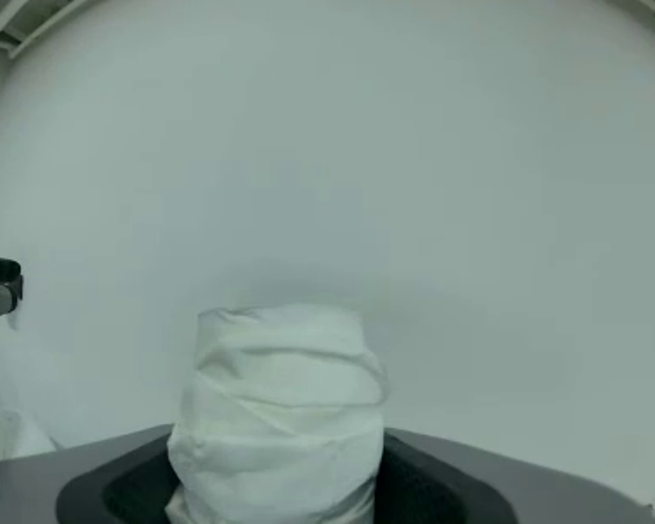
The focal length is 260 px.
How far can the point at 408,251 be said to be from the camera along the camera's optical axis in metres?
0.306

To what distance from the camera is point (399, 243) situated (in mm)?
306

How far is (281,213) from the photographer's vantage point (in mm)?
299

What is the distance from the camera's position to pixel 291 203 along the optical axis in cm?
30.1

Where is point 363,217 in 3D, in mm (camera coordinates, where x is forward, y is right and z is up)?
(305, 42, 52)

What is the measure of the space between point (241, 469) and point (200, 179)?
0.320 m

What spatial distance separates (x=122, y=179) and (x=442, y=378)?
0.500 metres

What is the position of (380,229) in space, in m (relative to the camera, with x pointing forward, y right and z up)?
(0.305, 0.062, 0.038)

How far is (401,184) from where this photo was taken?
31.0cm

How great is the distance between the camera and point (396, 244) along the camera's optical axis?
12.03 inches

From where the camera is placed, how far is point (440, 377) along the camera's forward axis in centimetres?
30.1

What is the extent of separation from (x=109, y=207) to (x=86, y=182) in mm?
65

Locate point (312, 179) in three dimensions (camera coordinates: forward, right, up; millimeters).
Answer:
(304, -17, 97)

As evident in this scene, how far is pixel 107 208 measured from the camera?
28.4 cm

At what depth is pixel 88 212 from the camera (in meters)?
0.281

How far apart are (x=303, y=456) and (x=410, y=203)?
0.299m
